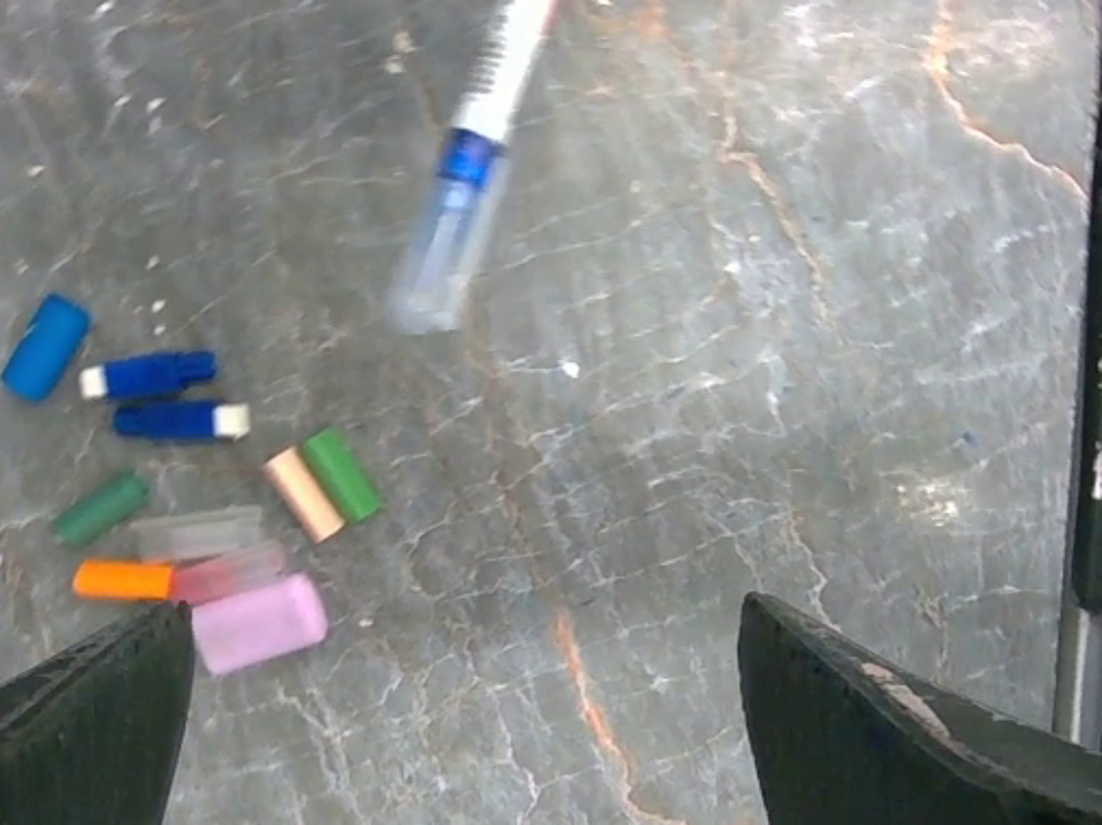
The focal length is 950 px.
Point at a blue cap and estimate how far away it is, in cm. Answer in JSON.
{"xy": [57, 324], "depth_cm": 28.9}
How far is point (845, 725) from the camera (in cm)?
10.6
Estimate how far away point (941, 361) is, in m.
0.296
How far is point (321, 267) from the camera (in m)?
0.295
